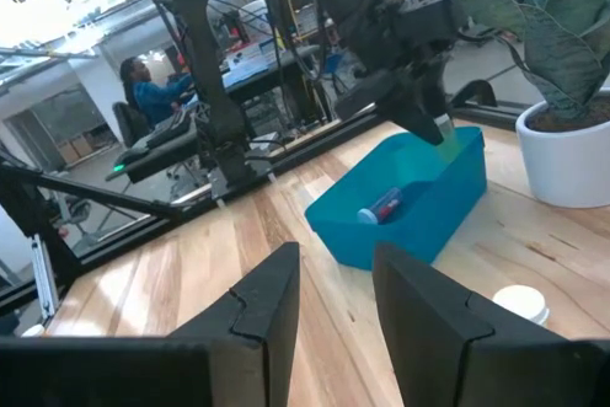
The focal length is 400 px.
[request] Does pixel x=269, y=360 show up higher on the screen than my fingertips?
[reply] No.
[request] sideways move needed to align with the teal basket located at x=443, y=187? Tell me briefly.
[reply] 0.121 m to the right, more or less.
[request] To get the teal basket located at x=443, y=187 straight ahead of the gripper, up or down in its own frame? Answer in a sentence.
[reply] Move the gripper down.
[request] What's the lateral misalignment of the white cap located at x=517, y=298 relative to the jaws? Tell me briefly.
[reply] Best guess: 0.113 m to the right.
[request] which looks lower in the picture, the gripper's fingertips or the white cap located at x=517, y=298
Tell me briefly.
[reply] In the picture, the white cap located at x=517, y=298 appears lower than the gripper's fingertips.
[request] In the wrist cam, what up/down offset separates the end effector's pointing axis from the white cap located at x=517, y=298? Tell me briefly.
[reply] Should be 0.082 m down.
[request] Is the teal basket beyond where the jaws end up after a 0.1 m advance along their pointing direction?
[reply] Yes
